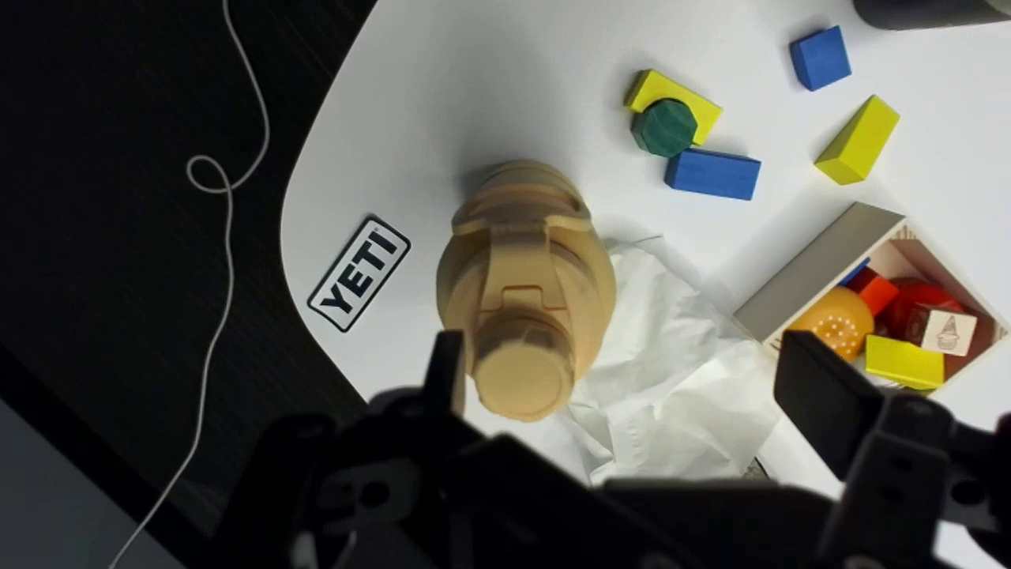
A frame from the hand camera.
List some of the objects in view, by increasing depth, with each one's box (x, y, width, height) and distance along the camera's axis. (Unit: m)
tan water bottle: [437, 161, 178, 260]; 0.229 m
green octagonal block: [632, 99, 65, 59]; 0.406 m
yellow block: [625, 70, 97, 75]; 0.409 m
blue block: [790, 26, 61, 66]; 0.411 m
blue block: [664, 149, 97, 52]; 0.425 m
yellow block: [815, 96, 85, 89]; 0.430 m
yellow block: [866, 335, 79, 55]; 0.430 m
small open box: [735, 202, 272, 178]; 0.431 m
orange round toy: [788, 287, 86, 75]; 0.436 m
red block: [846, 267, 54, 50]; 0.449 m
white crumpled tissue: [559, 244, 223, 240]; 0.469 m
YETI sticker: [308, 216, 102, 116]; 0.480 m

